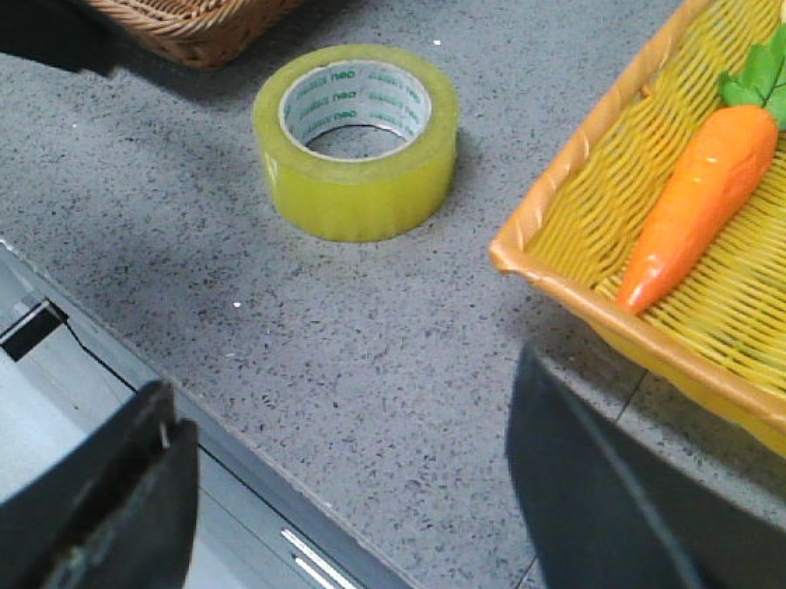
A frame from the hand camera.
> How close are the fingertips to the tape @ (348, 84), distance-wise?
Something like 12.4 inches.
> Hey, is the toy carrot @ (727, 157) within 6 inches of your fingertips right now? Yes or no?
No.
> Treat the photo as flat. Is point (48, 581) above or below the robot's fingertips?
Point (48, 581) appears below the robot's fingertips in the photo.
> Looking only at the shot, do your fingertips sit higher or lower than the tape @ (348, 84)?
In the shot, the fingertips appear lower than the tape @ (348, 84).
